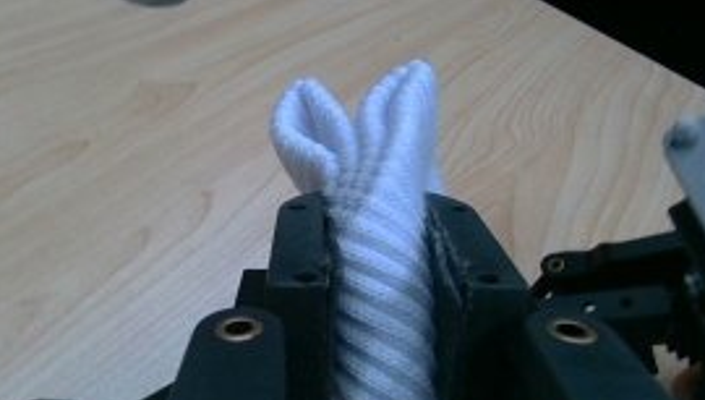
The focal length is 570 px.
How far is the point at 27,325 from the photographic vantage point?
7.41 inches

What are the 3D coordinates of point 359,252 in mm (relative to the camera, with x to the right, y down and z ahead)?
(1, 9, 95)

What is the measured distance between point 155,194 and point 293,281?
180mm

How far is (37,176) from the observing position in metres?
0.23

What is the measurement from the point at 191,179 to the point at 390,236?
0.17m

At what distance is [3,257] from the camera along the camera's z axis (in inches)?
7.97

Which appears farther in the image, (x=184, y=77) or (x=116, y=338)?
(x=184, y=77)

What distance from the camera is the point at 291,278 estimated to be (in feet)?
0.26

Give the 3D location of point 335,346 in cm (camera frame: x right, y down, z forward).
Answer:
(-0.3, 2.3, 9.1)

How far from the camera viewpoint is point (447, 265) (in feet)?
0.29

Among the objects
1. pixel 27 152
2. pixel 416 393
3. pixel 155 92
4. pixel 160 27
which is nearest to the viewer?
pixel 416 393

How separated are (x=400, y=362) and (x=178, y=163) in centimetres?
19.3

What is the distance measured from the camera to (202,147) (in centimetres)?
26.6

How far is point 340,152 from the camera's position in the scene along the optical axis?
0.12 meters

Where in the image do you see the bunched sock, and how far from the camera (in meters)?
(377,197), 0.103 meters

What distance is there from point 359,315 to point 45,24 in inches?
11.44

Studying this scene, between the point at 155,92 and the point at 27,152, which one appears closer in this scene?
the point at 27,152

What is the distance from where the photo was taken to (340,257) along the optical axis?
0.10m
